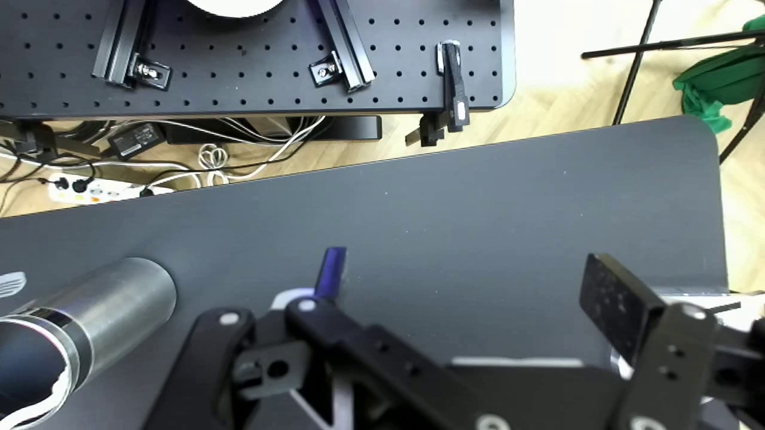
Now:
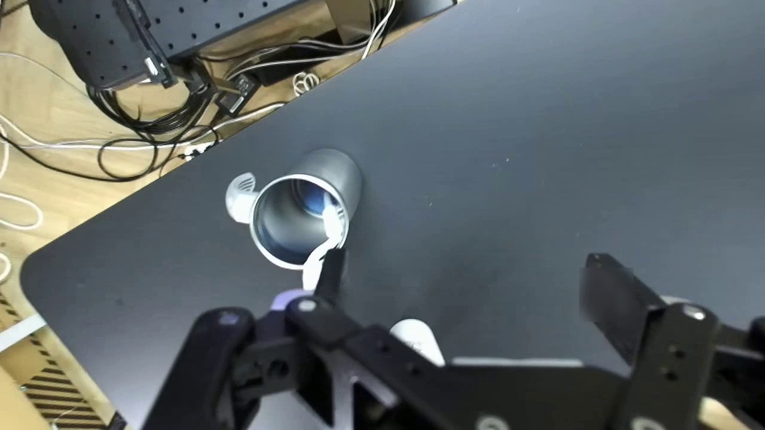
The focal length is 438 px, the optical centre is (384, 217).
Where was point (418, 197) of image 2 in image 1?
hidden
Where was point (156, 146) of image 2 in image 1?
[21, 158]
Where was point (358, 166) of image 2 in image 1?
[176, 286]
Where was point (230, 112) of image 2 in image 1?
[121, 155]
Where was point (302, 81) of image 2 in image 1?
[210, 152]
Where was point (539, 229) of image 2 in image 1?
hidden
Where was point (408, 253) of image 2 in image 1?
hidden
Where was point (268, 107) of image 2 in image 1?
[165, 163]
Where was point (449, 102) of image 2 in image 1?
[294, 254]
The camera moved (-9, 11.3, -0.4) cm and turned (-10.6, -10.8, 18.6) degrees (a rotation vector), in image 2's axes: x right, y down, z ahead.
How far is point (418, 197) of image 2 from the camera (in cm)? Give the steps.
In image 1: hidden, so can't triangulate
Depth ≈ 60.9 cm
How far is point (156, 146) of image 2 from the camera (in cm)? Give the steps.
In image 1: (21, 158)
Lens distortion: small
Without the rotation = (21, 158) rotated by (10.6, 10.8, -18.6) degrees = (125, 183)
Shift in y = 183 - 146 = 37 px
Pixels from centre = 183 - 217 = -34 px
Depth = (focal length · move down - pixels from centre · move ahead) / shift = (438 · 11.3 - (-34) · (-0.4)) / 37 = (4949.4 - 13.6) / 37 = 4935.8 / 37 = 133.4 cm
